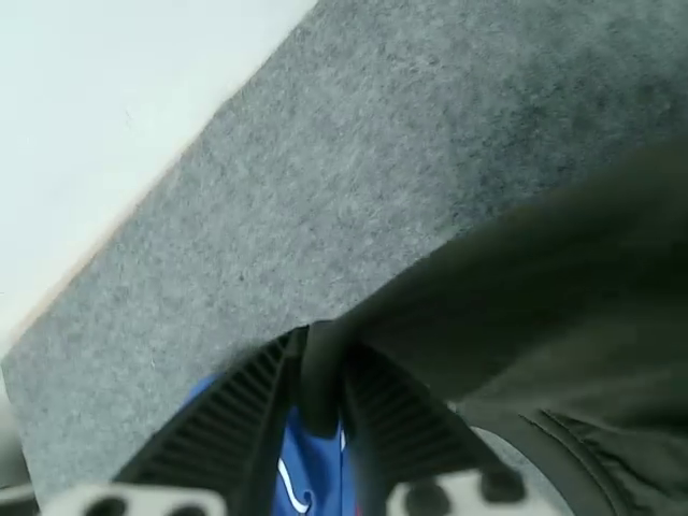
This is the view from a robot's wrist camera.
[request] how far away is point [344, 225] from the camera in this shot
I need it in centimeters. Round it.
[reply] About 33 cm
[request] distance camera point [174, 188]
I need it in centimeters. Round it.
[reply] About 41 cm
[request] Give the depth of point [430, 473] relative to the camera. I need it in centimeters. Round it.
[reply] About 8 cm
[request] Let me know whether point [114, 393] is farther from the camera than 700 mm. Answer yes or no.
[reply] No
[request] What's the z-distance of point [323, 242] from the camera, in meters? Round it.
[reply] About 0.33 m
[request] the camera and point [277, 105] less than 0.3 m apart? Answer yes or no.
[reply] No
